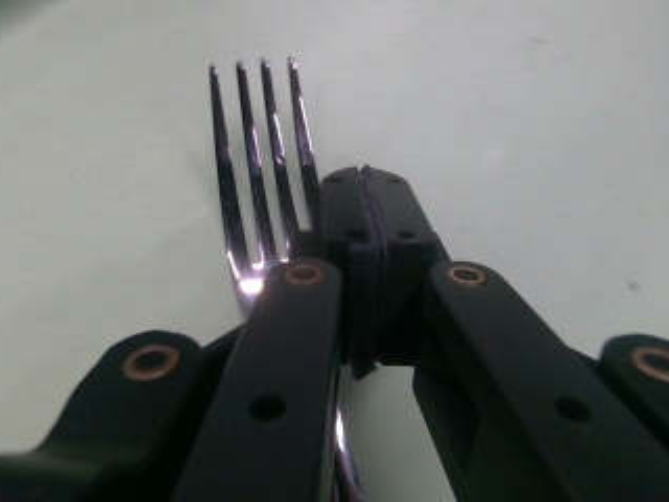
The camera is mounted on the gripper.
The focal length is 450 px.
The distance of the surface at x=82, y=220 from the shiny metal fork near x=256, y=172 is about 4 centimeters.
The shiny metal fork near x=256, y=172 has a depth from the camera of 10 centimeters.
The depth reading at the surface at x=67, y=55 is 10 centimeters.
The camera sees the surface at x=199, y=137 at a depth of 10 centimeters.
